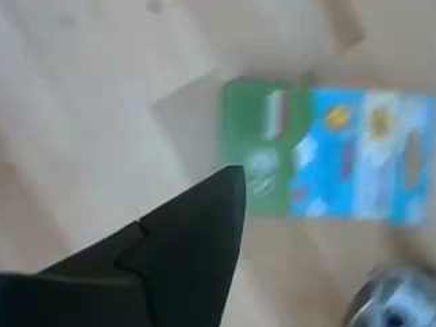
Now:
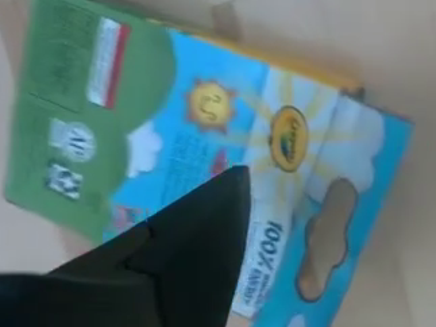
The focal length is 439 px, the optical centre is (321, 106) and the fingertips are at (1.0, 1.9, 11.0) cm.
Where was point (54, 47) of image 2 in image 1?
[242, 115]
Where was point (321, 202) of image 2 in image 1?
[405, 143]
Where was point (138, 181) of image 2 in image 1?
[306, 169]
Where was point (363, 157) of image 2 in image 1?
[421, 116]
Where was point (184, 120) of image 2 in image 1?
[326, 129]
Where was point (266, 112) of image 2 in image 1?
[368, 112]
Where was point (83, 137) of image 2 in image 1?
[265, 159]
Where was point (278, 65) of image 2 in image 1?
[364, 89]
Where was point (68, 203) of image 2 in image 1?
[266, 198]
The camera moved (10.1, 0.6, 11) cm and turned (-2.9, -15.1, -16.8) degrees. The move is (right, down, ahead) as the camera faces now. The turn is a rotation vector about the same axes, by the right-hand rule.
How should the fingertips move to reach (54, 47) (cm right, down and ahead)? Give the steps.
Match in image 1: (242, 115)
Lens distortion: small
With the camera's turn undone = (242, 115) rotated by (2.9, 15.1, 16.8) degrees = (361, 87)
Disparity in x = 361 - 54 = 307 px
Pixels from centre = 361 - 321 = 40 px
Depth = (focal length × move right - pixels from centre × move ahead) / disparity = (439 × 10.1 - 40 × 11) / 307 = (4433.9 - 440) / 307 = 3993.9 / 307 = 13.0 cm
Right of the camera = (x - centre x) × depth / focal length = (54 - 321) × 13.0 / 439 = -7.9 cm
Down from the camera = (y - centre y) × depth / focal length = (47 - 106) × 13.0 / 439 = -1.7 cm
From the fingertips = (right, down, depth) - fingertips = (-7.9, -1.7, 13.0) - (1.0, 1.9, 11.0) = (-8.9, -3.6, 2.0) cm
Would closing now pinch that exact spot? no
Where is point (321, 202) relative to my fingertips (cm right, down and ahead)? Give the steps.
Match in image 1: (405, 143)
Lens distortion: small
With the camera's turn undone = (405, 143) rotated by (2.9, 15.1, 16.8) degrees = (519, 166)
Disparity in x = 519 - 321 = 198 px
Pixels from centre = 519 - 321 = 198 px
Depth = (focal length × move right - pixels from centre × move ahead) / disparity = (439 × 10.1 - 198 × 11) / 198 = (4433.9 - 2178) / 198 = 2255.9 / 198 = 11.4 cm
Right of the camera = (x - centre x) × depth / focal length = (321 - 321) × 11.4 / 439 = 0.0 cm
Down from the camera = (y - centre y) × depth / focal length = (202 - 106) × 11.4 / 439 = 2.5 cm
From the fingertips = (right, down, depth) - fingertips = (0.0, 2.5, 11.4) - (1.0, 1.9, 11.0) = (-1.0, 0.6, 0.4) cm
Would closing now pinch that exact spot? yes
